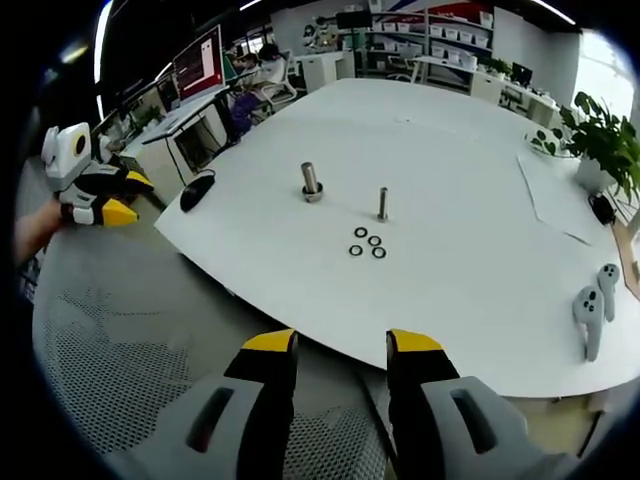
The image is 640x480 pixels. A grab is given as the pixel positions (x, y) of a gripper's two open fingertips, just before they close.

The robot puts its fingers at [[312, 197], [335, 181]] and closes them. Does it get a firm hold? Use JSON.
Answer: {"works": false, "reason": "misses"}

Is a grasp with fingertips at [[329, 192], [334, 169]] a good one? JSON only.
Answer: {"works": false, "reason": "misses"}

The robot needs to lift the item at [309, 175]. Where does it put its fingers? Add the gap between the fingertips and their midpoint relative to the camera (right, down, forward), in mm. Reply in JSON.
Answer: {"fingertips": [[299, 188], [321, 173]], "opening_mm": 47, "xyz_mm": [-36, -95, 331]}

